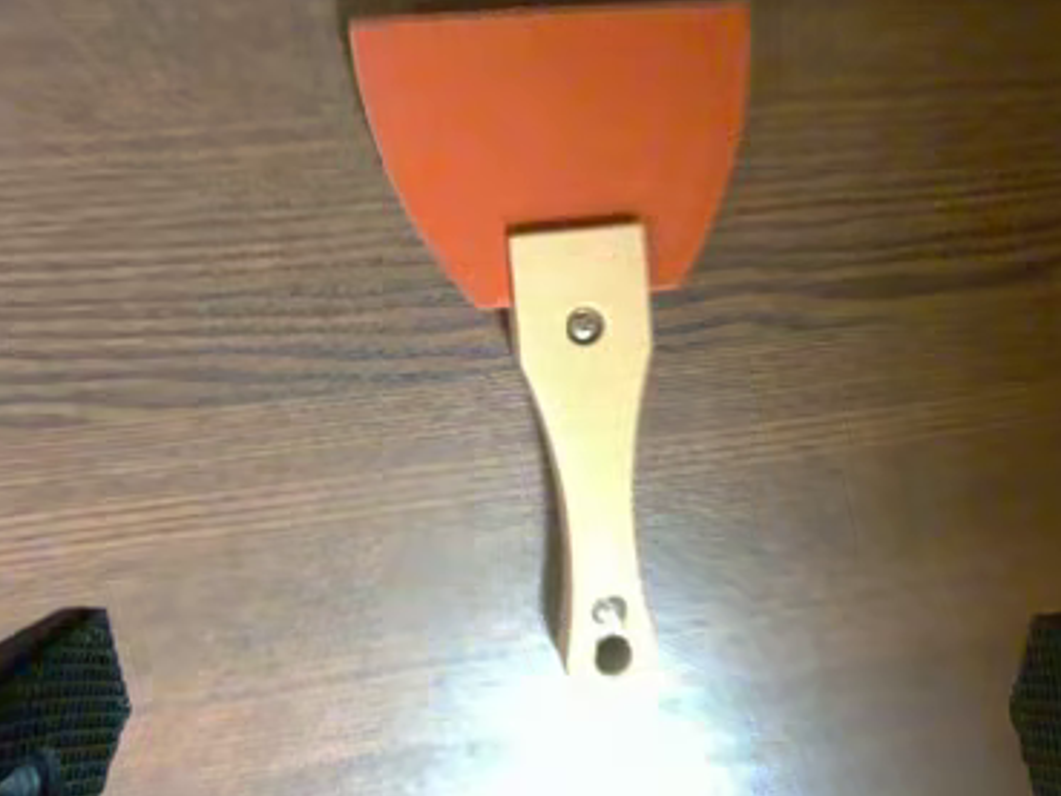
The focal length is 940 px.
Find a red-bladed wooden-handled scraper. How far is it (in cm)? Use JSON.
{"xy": [556, 116], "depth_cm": 23.2}
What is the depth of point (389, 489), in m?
0.25
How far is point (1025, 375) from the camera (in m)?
0.28
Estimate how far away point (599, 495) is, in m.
0.24
